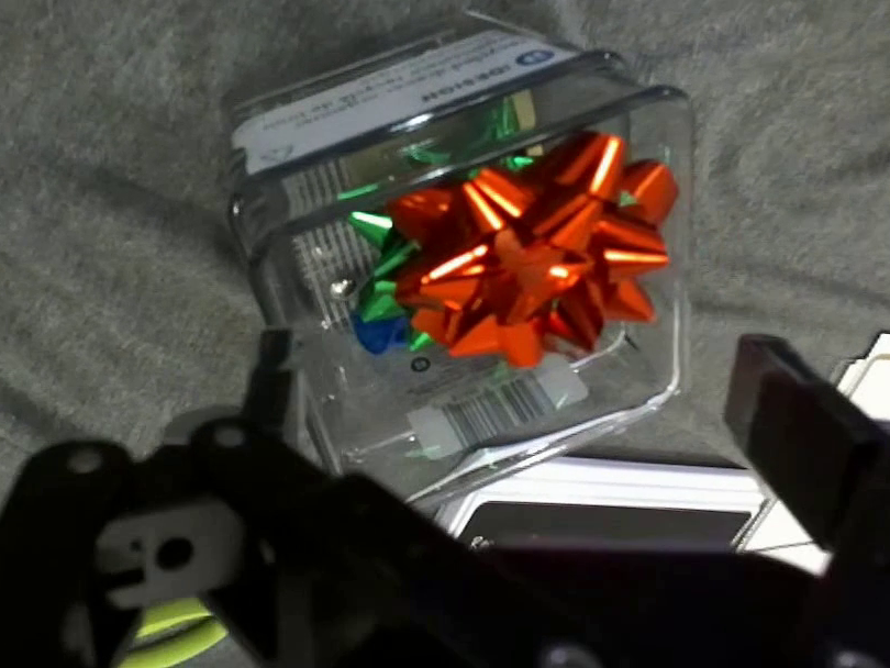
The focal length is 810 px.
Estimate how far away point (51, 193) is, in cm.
24.6
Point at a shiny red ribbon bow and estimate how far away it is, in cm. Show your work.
Pixel: (537, 243)
Edges: (400, 303), (666, 217)
Apparent size = sqrt((666 - 400)**2 + (303 - 217)**2) = 280 px
True size ~ 6.3 cm
Distance from the camera = focal length * true size / apparent size = 810 * 6.3 / 280 = 18.2 cm
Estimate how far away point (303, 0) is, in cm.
23.7
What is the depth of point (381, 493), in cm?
9.5
